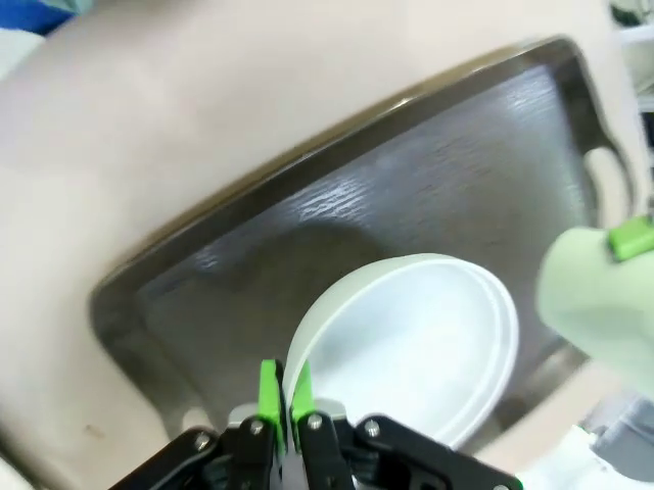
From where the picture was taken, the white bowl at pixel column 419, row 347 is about 19 centimetres away.
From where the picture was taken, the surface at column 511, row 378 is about 29 centimetres away.
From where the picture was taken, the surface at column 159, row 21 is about 17 centimetres away.
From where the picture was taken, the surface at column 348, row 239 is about 23 centimetres away.
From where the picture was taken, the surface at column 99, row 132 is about 18 centimetres away.
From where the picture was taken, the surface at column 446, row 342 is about 19 centimetres away.
